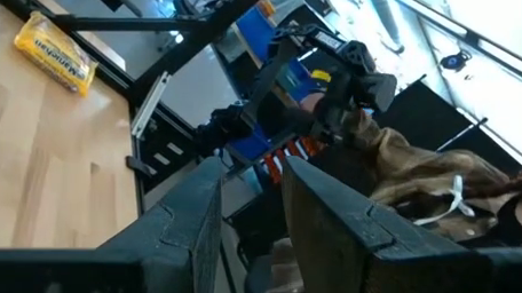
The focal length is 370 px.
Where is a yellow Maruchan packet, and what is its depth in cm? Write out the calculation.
Pixel: (45, 44)
Edge pixels: (24, 26), (90, 82)
Size in the image = sqrt((90 - 24)**2 + (82 - 26)**2) = 87 px
Physical size ~ 13.5 cm
Distance = focal length * physical size / size in the image = 370 * 13.5 / 87 = 57.4 cm
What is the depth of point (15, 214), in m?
0.39
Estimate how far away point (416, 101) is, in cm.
241.0
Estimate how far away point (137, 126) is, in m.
0.73
